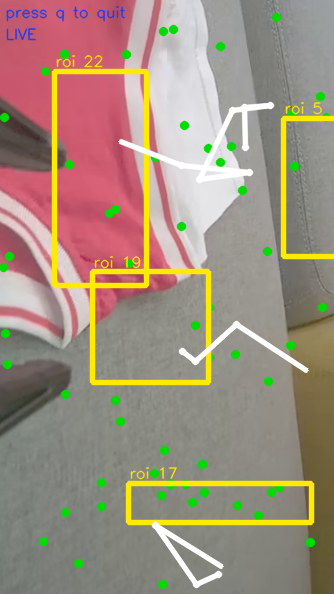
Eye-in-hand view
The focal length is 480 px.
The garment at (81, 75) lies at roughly 21.3cm from the camera.
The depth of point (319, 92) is 54.8cm.
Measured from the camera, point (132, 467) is 23.9cm away.
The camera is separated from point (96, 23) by 22.4cm.
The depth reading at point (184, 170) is 25.9cm.
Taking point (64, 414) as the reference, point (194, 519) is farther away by 7.3cm.
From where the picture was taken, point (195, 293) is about 28.4cm away.
